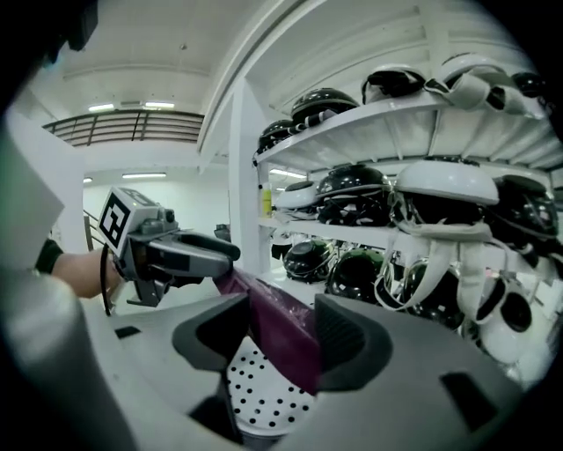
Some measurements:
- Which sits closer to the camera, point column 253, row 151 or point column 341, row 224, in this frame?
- Point column 341, row 224.
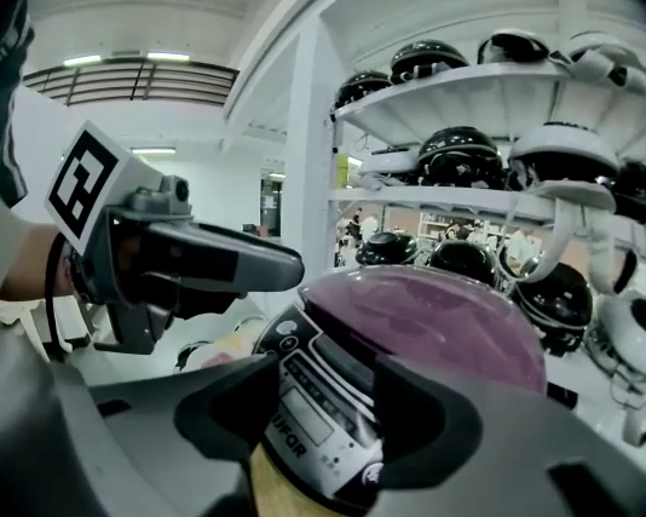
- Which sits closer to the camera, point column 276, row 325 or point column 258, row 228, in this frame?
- Point column 276, row 325.
